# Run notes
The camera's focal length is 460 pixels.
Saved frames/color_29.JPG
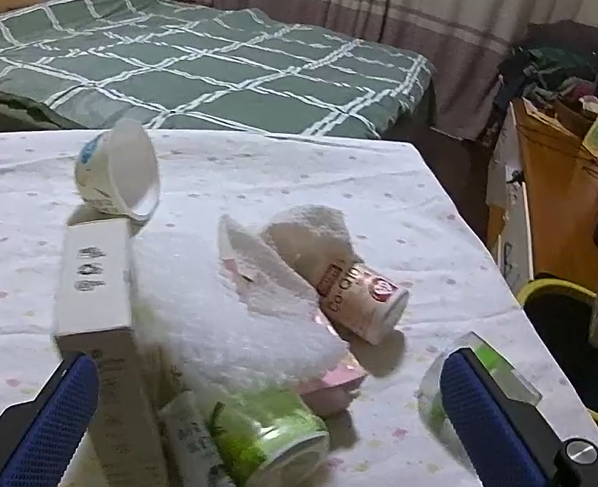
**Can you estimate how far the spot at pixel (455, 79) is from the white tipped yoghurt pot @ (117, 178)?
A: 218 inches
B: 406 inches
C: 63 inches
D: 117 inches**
D

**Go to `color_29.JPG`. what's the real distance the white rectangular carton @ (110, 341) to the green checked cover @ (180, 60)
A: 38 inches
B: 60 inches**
B

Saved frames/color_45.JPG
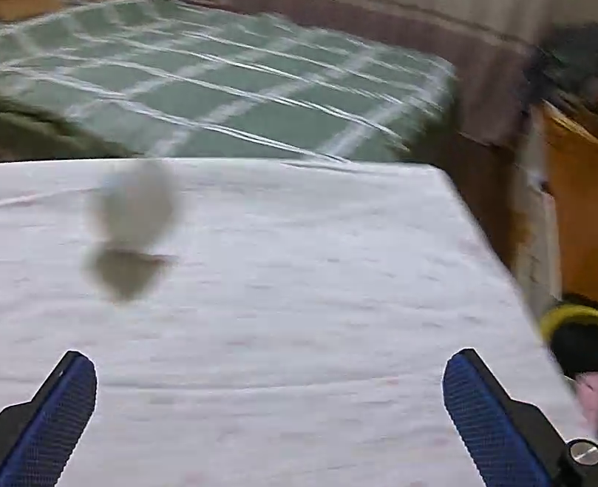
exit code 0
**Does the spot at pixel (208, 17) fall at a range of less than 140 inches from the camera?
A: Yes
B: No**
A

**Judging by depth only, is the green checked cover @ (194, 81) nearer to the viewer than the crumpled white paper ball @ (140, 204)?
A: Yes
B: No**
B

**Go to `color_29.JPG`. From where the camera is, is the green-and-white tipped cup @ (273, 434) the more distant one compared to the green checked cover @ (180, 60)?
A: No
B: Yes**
A

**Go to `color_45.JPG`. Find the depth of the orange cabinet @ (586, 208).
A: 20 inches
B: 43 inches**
B

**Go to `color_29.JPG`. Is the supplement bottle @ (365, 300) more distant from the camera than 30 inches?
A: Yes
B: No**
B

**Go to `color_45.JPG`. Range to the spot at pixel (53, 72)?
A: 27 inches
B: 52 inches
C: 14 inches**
B

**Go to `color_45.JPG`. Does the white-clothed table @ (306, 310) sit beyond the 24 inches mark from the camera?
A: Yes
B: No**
B

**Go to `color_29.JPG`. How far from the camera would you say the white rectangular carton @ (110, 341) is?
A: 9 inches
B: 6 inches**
B

